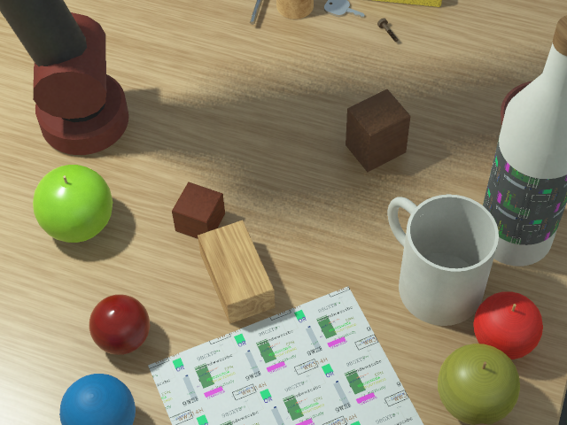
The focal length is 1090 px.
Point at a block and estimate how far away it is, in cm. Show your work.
Position in the image: (236, 271)
Opposite edges: (218, 227), (254, 314)
Apparent size = sqrt((254 - 218)^2 + (314 - 227)^2) = 94 px
Physical size ≈ 9.3 cm
Depth = focal length * physical size / apparent size = 1090 * 9.3 / 94 = 107.8 cm
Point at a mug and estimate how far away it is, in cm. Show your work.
Position in the image: (445, 244)
Opposite edges: (441, 195), (447, 325)
Apparent size = sqrt((447 - 441)^2 + (325 - 195)^2) = 130 px
Physical size ≈ 12.9 cm
Depth = focal length * physical size / apparent size = 1090 * 12.9 / 130 = 108.2 cm
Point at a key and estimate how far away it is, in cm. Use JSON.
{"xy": [340, 8], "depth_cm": 127.8}
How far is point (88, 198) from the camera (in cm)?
106.0
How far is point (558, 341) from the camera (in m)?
1.038
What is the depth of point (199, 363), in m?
1.031
